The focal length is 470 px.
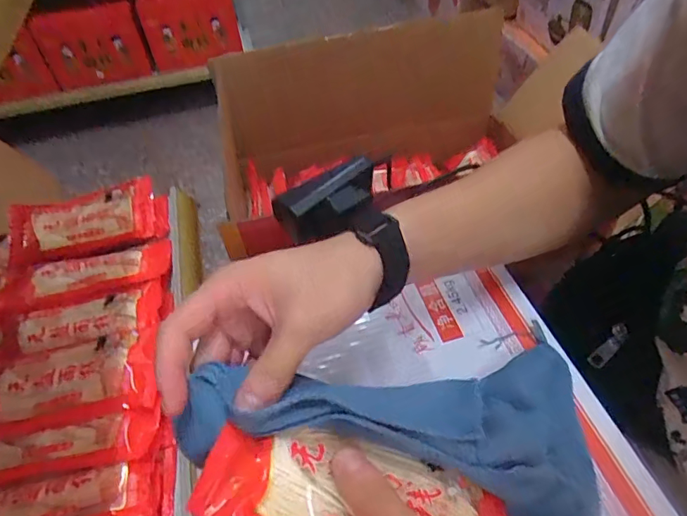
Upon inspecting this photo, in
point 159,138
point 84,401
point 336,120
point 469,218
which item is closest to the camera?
point 469,218

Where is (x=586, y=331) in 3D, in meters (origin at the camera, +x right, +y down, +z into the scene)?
(0.228, 0.069, 0.437)

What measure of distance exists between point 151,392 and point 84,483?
0.244 feet

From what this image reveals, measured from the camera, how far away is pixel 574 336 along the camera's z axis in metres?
0.440

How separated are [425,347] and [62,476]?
285mm

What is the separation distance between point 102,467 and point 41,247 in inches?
11.58

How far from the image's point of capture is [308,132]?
747mm

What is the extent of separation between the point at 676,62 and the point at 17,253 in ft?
2.000

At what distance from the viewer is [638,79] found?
287 millimetres

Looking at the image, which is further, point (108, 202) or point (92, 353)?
point (108, 202)

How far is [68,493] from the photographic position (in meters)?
0.329

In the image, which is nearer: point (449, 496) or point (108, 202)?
point (449, 496)

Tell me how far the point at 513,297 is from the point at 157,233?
0.403 m

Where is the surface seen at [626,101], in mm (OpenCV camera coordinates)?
(181, -100, 299)

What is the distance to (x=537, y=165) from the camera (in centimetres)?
34.2

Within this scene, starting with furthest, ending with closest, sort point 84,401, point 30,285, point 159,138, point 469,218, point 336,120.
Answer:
point 159,138 → point 336,120 → point 30,285 → point 84,401 → point 469,218

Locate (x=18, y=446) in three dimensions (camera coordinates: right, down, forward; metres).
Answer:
(-0.250, 0.145, 0.360)

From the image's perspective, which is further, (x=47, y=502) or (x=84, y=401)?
(x=84, y=401)

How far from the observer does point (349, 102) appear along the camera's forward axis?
741 mm

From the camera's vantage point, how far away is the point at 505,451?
24.4cm

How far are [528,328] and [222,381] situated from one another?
0.786 ft

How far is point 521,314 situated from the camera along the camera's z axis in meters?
0.368

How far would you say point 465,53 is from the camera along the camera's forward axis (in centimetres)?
77.2
